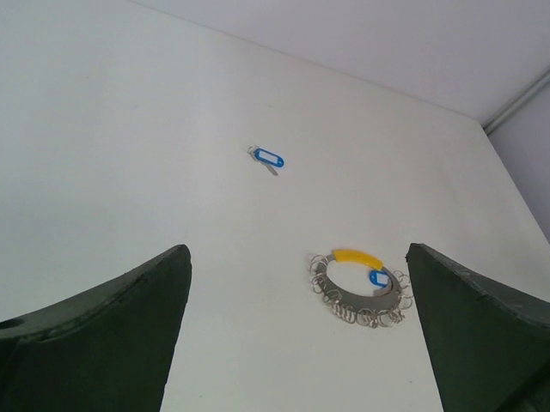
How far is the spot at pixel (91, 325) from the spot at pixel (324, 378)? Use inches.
14.9

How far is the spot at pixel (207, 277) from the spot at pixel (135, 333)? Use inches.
12.8

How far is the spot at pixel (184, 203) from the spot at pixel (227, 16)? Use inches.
16.1

